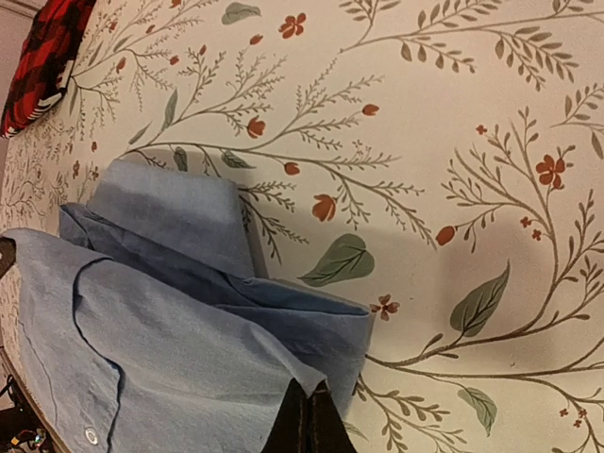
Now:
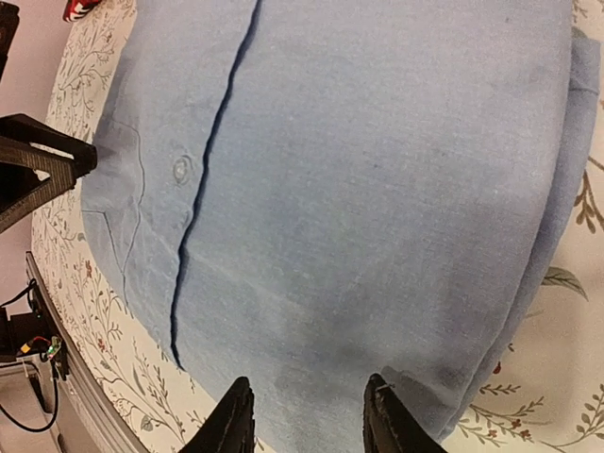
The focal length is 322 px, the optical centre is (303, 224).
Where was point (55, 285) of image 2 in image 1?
[31, 384]
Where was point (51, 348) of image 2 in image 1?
[37, 438]
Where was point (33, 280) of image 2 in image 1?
[10, 376]
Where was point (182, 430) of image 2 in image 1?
out of view
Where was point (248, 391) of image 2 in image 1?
on the gripper
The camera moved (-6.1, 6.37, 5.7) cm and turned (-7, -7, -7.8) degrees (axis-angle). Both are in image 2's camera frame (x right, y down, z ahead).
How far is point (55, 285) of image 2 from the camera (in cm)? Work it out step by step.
Match in image 1: (31, 384)
Lens distortion: too large to triangulate
Depth: about 35.9 cm
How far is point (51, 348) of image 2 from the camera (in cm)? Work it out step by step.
Match in image 1: (37, 438)
Lens distortion: too large to triangulate
Depth: about 34.7 cm
